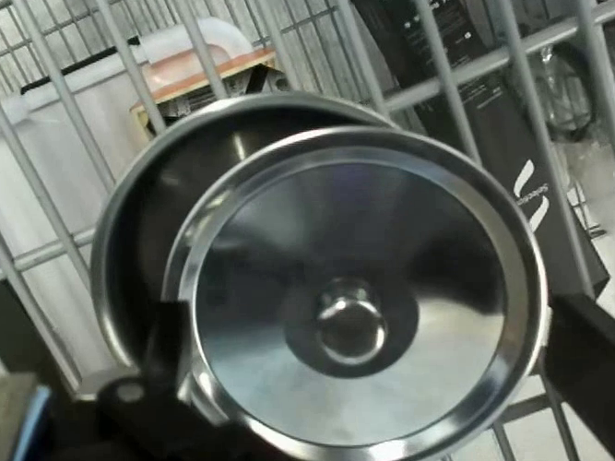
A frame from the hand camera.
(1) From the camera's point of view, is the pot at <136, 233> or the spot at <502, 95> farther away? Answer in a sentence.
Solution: The spot at <502, 95> is more distant.
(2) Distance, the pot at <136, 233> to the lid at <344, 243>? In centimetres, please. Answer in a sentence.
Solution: I'd say 6.2 centimeters.
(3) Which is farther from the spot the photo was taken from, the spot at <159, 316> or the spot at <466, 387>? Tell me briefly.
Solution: Farther: the spot at <466, 387>
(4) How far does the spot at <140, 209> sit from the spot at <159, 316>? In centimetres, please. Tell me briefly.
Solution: Around 5.0 centimeters.
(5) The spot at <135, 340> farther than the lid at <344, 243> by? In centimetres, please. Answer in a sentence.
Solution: It's 2.8 centimeters farther away.
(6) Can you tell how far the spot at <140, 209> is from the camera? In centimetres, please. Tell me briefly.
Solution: Somewhere near 18.4 centimeters.
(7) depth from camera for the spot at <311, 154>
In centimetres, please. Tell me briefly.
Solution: About 15.6 centimeters.
